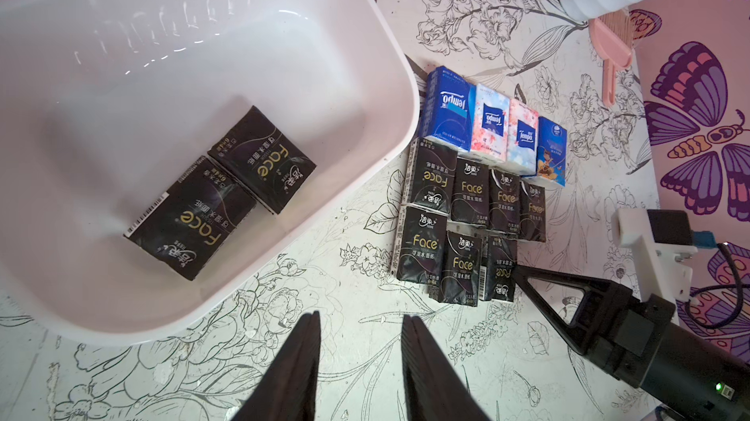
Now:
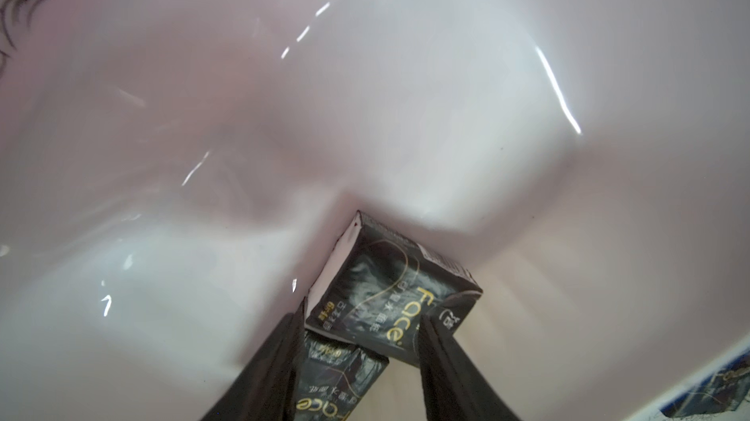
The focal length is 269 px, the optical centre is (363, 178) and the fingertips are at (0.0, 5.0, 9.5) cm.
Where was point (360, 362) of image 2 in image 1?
[236, 193]
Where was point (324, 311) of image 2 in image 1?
[222, 144]
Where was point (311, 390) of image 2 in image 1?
[197, 204]
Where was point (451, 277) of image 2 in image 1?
[298, 151]
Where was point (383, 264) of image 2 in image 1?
[261, 124]
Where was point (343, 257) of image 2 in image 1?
[238, 119]
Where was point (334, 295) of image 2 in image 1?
[230, 135]
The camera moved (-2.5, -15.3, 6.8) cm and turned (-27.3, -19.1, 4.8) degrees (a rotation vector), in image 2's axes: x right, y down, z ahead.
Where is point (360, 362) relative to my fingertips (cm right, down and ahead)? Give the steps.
In image 1: (236, 193)
Lens distortion: small
With the camera's turn undone = (236, 193) rotated by (27.3, 19.1, -4.8) degrees = (326, 69)
Shift in y = 69 - 362 = -293 px
Pixels from centre = 69 - 178 = -109 px
Depth = (focal length × move down - pixels from centre × move ahead) / shift = (269 × (-15.3) - (-109) × 6.8) / (-293) = (-4115.7 - (-741.2)) / (-293) = -3374.5 / (-293) = 11.5 cm
Right of the camera ≈ -0.1 cm
Down from the camera ≈ 7.4 cm
From the fingertips = (right, down, depth) - fingertips = (-0.1, 7.4, 11.5) - (0.0, 5.0, 9.5) = (-0.1, 2.4, 2.0) cm
Would the fingertips close on that exact spot? no
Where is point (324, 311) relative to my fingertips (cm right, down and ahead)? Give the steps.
In image 1: (222, 144)
Lens distortion: small
With the camera's turn undone = (222, 144) rotated by (27.3, 19.1, -4.8) degrees = (301, 16)
Shift in y = 16 - 311 = -295 px
Pixels from centre = 16 - 178 = -162 px
Depth = (focal length × move down - pixels from centre × move ahead) / shift = (269 × (-15.3) - (-162) × 6.8) / (-295) = (-4115.7 - (-1101.6)) / (-295) = -3014.1 / (-295) = 10.2 cm
Right of the camera ≈ -1.5 cm
Down from the camera ≈ 4.7 cm
From the fingertips = (right, down, depth) - fingertips = (-1.5, 4.7, 10.2) - (0.0, 5.0, 9.5) = (-1.5, -0.3, 0.7) cm
Would the fingertips close on that exact spot? maybe
